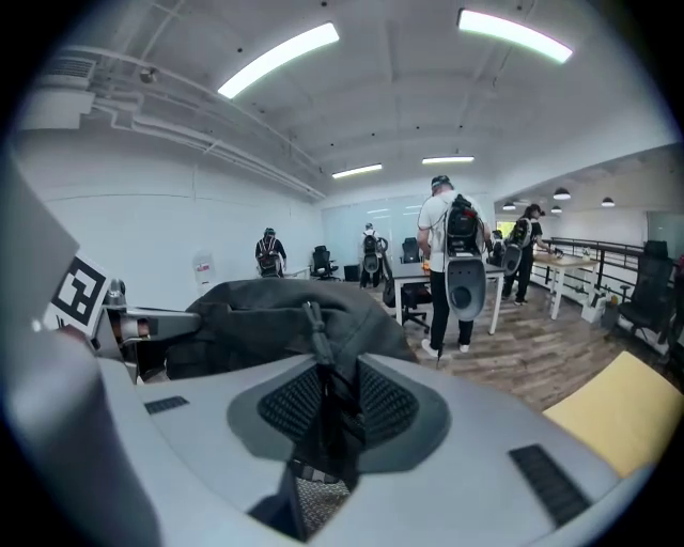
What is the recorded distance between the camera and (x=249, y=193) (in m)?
2.768

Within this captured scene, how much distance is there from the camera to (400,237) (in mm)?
4804

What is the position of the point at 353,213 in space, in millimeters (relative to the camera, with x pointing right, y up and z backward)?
(237, 2024, -5086)

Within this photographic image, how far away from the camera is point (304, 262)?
178.78 inches

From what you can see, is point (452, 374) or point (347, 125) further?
point (347, 125)

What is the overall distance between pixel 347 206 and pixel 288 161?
7.583ft

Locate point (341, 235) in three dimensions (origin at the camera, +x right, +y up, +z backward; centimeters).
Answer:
(-15.2, 131.4, -531.3)

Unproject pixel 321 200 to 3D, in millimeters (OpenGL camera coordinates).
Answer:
(-862, 2582, -5254)

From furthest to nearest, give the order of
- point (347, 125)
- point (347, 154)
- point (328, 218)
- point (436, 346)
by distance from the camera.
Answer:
point (328, 218) > point (347, 154) > point (347, 125) > point (436, 346)

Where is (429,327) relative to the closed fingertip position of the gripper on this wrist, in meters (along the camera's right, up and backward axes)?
(1.031, -0.600, -1.698)

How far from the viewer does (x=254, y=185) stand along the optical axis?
113.27 inches

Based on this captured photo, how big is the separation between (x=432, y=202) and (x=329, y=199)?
460.7cm

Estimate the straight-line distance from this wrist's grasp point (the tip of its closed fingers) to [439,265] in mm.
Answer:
1414

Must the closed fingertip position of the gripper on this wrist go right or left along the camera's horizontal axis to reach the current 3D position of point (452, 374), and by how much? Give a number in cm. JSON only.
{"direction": "right", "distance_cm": 94.1}

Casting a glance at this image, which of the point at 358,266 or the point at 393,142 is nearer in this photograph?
the point at 393,142

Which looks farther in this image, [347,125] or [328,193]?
[328,193]

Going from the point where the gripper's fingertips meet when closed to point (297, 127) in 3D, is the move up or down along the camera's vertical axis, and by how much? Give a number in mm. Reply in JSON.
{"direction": "up", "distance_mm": 3307}

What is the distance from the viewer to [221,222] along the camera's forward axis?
2.238 m

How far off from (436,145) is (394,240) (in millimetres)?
3089

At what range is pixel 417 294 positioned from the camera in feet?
5.838

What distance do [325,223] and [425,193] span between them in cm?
341.6

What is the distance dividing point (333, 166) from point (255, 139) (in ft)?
8.443

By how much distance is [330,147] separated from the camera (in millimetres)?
3734

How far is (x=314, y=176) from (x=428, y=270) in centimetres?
480.9

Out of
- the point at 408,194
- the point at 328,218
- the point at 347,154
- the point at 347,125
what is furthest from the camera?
the point at 328,218

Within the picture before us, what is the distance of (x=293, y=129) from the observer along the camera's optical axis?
9.140 ft

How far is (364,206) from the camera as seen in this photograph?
494.2 centimetres
